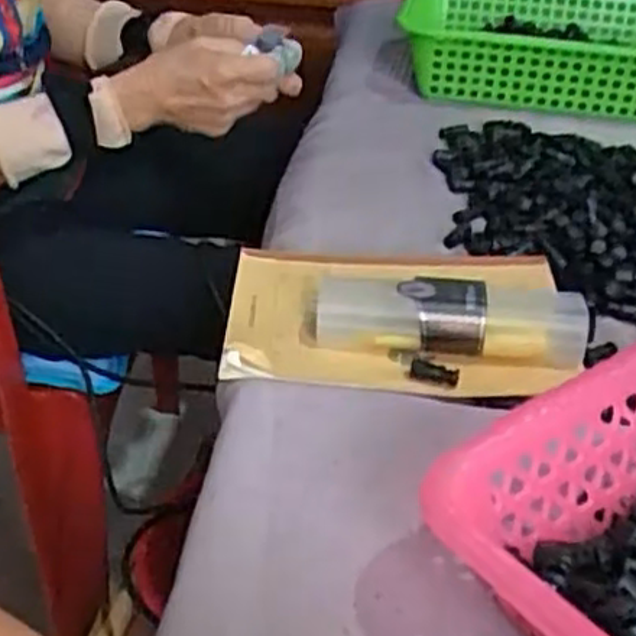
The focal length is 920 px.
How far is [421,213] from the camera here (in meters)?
0.717

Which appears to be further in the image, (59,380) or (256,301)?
(59,380)

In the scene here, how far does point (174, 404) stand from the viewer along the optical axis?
1.330m

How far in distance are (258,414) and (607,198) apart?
34.1cm

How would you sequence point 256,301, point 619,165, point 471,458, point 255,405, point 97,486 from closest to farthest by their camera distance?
1. point 471,458
2. point 255,405
3. point 256,301
4. point 619,165
5. point 97,486

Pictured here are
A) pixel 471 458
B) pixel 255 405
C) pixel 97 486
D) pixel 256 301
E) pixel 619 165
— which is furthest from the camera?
pixel 97 486

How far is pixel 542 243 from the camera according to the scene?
0.644 meters

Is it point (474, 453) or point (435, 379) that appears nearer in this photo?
point (474, 453)

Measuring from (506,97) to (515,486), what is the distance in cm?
60.9

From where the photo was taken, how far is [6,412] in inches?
32.46

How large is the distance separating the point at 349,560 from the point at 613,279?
1.007 ft

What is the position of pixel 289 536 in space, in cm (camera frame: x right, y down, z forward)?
(-1.3, 9.7, 40.9)

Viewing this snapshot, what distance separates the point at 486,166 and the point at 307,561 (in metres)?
0.438

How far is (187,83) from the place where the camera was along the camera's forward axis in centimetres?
76.3

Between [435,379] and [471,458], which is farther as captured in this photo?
[435,379]

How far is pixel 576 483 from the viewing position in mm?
386

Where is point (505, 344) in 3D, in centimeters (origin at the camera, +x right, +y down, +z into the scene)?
(10.8, 1.5, 53.3)

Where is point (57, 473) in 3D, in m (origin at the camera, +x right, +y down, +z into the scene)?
(-0.243, 0.145, 0.850)

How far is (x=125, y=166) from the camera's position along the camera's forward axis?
0.811 m

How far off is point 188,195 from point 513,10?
429mm

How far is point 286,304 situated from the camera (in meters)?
0.608

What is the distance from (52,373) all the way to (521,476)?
1.781 ft

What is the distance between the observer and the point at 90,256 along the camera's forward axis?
2.661 feet
